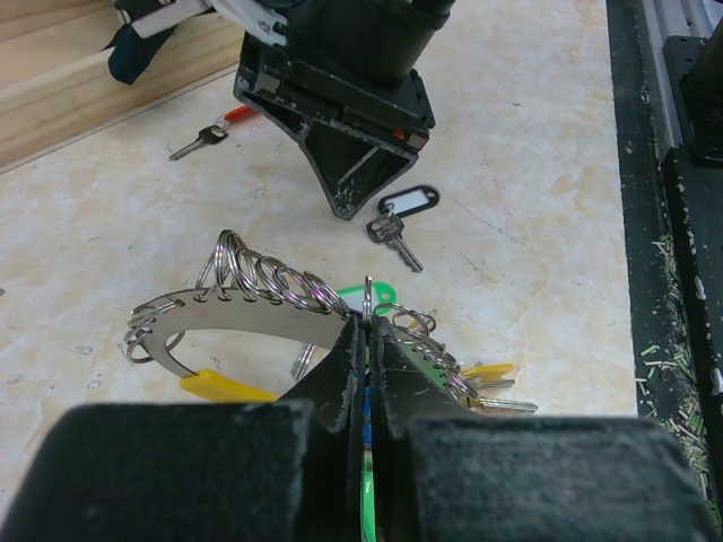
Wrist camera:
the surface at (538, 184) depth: 33.5 cm
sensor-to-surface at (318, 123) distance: 23.0 cm
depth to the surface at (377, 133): 22.7 cm
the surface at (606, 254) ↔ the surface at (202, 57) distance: 38.3 cm
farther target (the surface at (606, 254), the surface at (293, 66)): the surface at (606, 254)
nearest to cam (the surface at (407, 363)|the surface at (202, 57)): the surface at (407, 363)
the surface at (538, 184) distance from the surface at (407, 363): 27.5 cm
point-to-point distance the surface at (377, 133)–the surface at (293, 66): 5.6 cm
